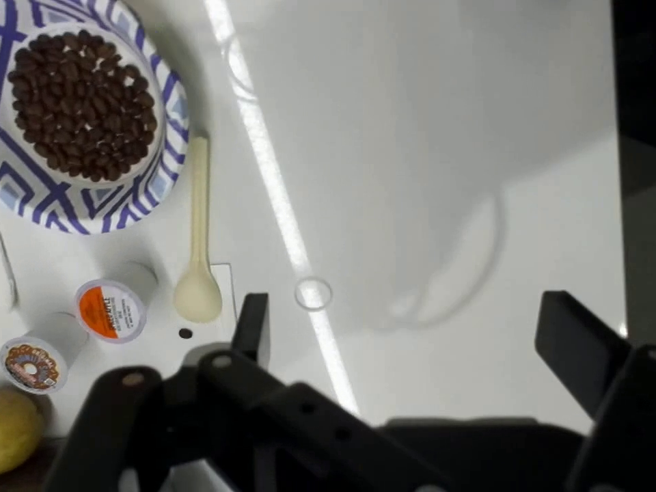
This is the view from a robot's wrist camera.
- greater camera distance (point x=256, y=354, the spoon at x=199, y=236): The spoon at x=199, y=236
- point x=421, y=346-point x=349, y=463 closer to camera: Point x=349, y=463
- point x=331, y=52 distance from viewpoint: 12.1 inches
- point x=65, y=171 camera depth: 13.3 inches
